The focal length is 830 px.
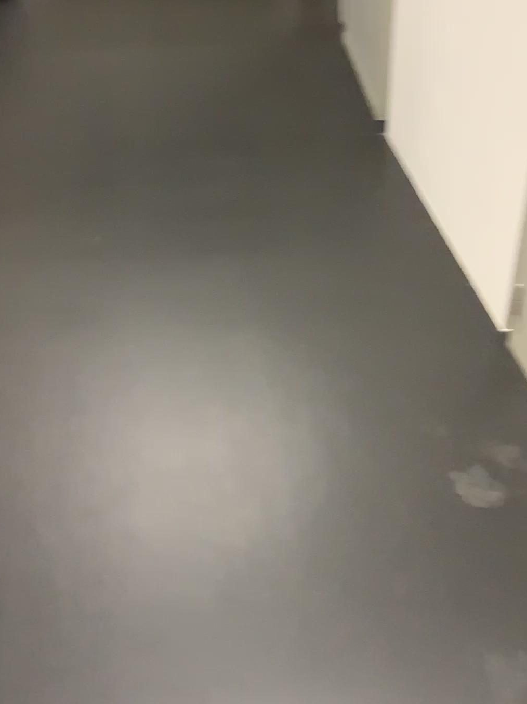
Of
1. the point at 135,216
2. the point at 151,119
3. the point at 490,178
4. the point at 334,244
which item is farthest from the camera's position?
the point at 151,119

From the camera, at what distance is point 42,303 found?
240 centimetres

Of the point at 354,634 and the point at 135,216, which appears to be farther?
the point at 135,216

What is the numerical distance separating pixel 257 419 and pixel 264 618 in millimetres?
527

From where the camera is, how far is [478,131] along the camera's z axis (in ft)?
7.63

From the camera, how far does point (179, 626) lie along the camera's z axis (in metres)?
1.57

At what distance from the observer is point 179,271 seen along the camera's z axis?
251 centimetres

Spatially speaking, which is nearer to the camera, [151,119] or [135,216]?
[135,216]

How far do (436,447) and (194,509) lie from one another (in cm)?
56

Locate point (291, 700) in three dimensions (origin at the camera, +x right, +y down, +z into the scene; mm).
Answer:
(49, 583, 1448)

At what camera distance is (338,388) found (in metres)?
2.05

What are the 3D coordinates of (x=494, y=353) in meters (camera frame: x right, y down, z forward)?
(0.60, 0.00, 2.15)

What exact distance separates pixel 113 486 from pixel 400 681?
730 mm

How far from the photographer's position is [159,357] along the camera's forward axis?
219 cm

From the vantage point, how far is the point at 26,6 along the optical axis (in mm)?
4781

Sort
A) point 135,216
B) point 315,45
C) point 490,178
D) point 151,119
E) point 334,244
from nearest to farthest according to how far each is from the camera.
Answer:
1. point 490,178
2. point 334,244
3. point 135,216
4. point 151,119
5. point 315,45

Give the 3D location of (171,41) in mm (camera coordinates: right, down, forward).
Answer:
(-473, -1583, 4173)

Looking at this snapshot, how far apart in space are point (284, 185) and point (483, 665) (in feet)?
6.06

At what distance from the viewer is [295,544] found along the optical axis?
1.70 metres

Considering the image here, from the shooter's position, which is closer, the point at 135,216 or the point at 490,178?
the point at 490,178

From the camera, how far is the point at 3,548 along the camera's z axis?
1730mm

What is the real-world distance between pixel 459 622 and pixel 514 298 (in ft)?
3.18

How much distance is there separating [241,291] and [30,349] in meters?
0.60
